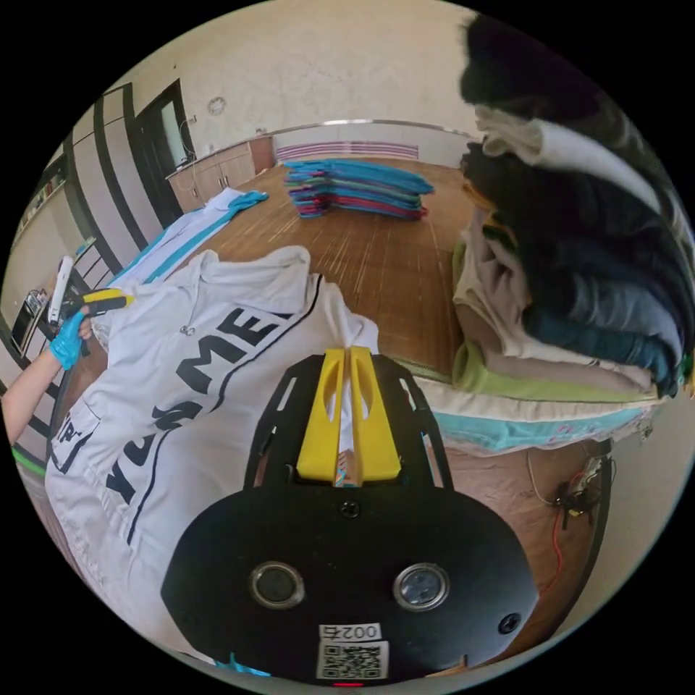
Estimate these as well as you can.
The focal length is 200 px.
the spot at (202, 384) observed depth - 10.0 inches.
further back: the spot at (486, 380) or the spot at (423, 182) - The spot at (423, 182).
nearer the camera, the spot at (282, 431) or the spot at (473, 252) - The spot at (282, 431).
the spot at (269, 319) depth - 12.5 inches.
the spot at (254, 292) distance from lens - 14.0 inches.
